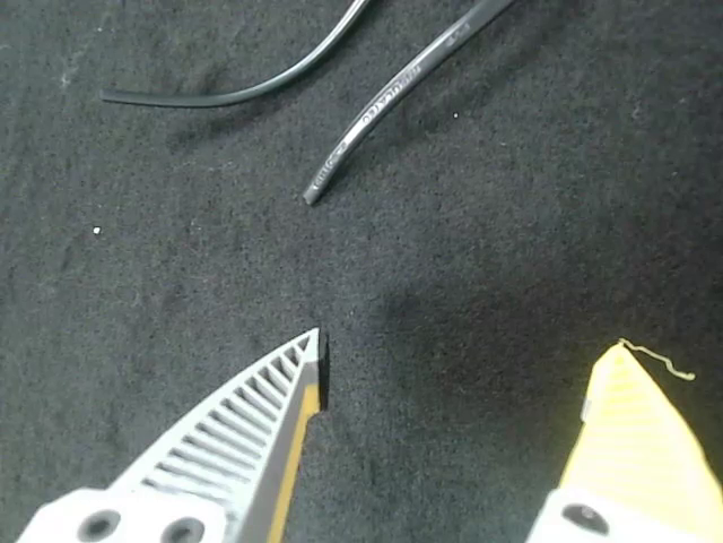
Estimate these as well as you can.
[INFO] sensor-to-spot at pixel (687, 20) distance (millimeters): 133
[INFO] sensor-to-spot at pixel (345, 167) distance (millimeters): 168
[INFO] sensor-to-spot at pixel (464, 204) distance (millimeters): 152
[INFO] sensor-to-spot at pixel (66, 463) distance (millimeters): 204
